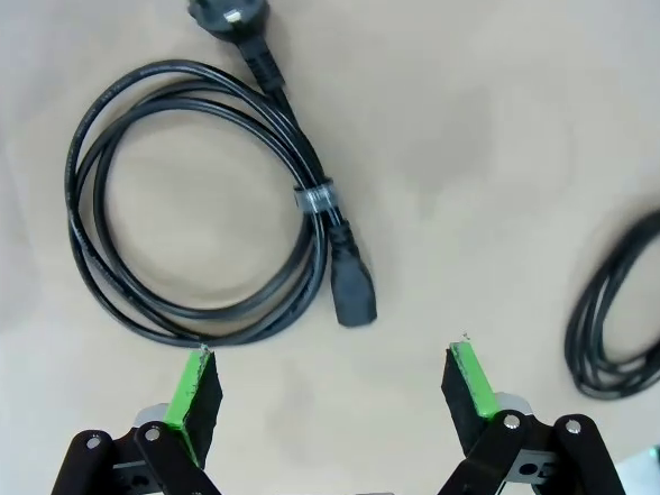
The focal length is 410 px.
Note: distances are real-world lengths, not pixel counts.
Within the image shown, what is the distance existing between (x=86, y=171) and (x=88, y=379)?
0.499ft

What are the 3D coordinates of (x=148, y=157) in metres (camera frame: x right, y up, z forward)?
(-0.098, 0.049, 0.202)

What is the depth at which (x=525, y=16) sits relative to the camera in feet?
0.595

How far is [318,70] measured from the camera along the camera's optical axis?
0.628 feet

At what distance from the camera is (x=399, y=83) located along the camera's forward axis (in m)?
0.195

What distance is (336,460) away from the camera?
0.899 ft

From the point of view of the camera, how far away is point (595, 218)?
0.720 feet

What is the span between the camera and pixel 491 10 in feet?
0.594

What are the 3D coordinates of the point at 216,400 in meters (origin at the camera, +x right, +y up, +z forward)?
(-0.040, -0.053, 0.131)

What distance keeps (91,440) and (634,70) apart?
320 mm

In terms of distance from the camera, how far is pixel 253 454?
0.886 ft

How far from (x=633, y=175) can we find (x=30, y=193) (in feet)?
1.261

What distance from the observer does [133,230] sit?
0.704 ft

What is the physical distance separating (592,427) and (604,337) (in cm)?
21.2

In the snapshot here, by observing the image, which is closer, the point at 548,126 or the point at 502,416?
the point at 502,416

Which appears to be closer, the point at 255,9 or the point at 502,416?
the point at 502,416

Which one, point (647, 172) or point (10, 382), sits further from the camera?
point (10, 382)

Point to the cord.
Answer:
(311, 196)
